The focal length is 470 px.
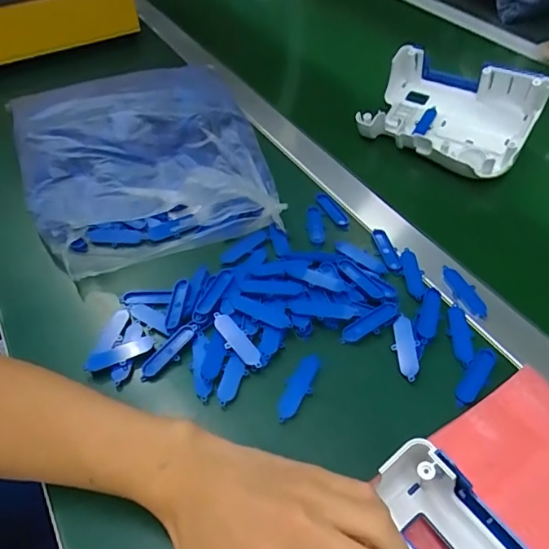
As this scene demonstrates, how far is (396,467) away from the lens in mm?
288

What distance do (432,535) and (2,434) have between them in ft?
0.933

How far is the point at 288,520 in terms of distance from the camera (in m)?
0.232

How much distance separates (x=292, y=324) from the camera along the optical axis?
0.391m

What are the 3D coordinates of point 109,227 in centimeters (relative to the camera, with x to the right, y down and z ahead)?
(-16.4, -4.7, 46.6)

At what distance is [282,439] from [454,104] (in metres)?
0.475

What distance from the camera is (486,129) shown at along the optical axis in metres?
0.574

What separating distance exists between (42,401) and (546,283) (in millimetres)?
556

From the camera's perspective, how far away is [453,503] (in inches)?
10.79

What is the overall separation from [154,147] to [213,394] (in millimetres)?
305

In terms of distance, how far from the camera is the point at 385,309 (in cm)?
39.5

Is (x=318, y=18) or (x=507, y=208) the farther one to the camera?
(x=318, y=18)

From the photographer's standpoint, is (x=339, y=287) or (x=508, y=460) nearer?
(x=508, y=460)

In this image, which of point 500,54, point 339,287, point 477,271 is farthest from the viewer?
point 500,54

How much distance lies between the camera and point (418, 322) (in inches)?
15.32

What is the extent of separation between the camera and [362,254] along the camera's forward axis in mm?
452

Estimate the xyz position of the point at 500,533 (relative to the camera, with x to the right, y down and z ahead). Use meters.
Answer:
(0.123, 0.140, 0.254)

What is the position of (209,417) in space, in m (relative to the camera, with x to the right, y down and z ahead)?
(-0.049, 0.108, 0.355)

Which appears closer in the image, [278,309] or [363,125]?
[278,309]

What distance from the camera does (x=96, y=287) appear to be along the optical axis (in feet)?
1.491

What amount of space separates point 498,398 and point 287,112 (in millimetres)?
1202

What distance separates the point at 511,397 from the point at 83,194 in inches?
17.20

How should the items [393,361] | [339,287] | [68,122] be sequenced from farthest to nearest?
[68,122] > [339,287] > [393,361]
